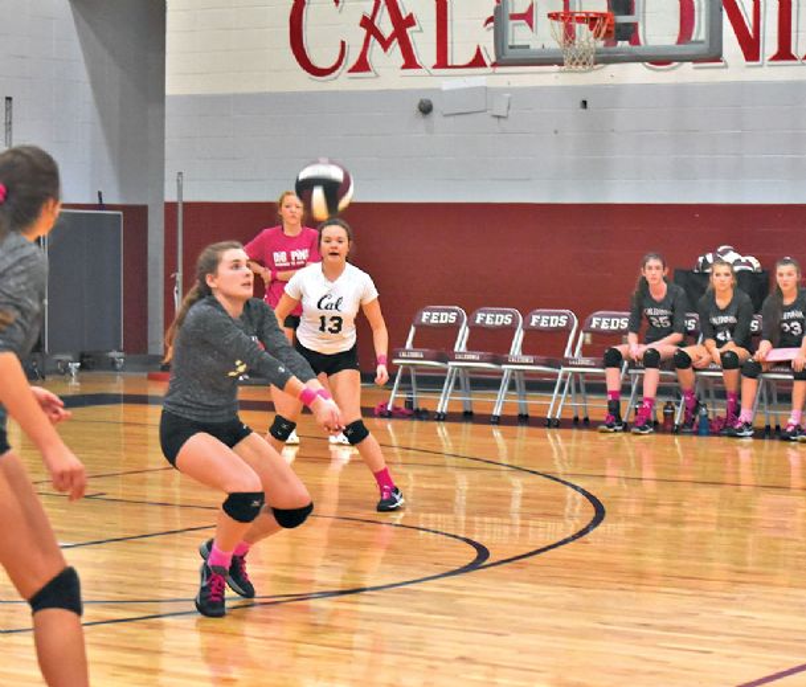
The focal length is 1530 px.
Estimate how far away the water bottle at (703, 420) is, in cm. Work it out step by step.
Edges: (703, 405), (703, 436)
Physical size ≈ 27.0 cm
Size in pixels = 436 - 405 = 31 px
Distance from the camera = focal length × physical size / size in pixels = 1530 × 27.0 / 31 = 1332.6 cm
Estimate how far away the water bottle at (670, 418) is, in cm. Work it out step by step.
Edges: (669, 401), (668, 431)
Physical size ≈ 26.8 cm
Size in pixels = √((669 - 668)² + (431 - 401)²) = 30 px
Distance from the camera = focal length × physical size / size in pixels = 1530 × 26.8 / 30 = 1366.8 cm
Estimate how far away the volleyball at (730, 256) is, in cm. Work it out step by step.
Edges: (717, 248), (740, 259)
Physical size ≈ 25.0 cm
Size in pixels = √((740 - 717)² + (259 - 248)²) = 25 px
Distance from the camera = focal length × physical size / size in pixels = 1530 × 25.0 / 25 = 1530.0 cm
